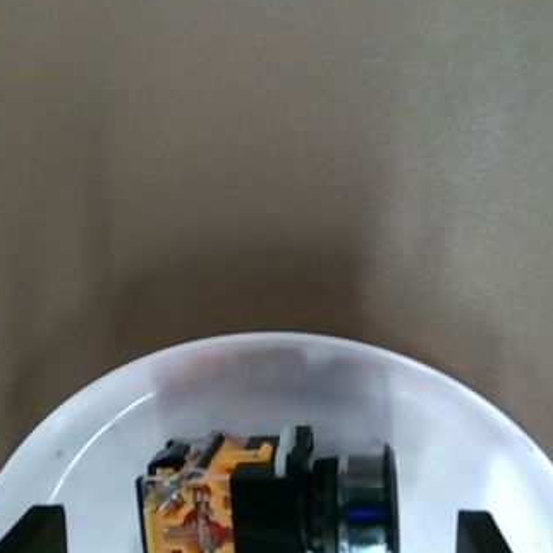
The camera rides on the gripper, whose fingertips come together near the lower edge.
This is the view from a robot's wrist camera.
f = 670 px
Operator: Nearest to the fingers out of the orange switch at 272,517 and the white plate at 480,445? Format: JSON
Robot: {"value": "orange switch"}
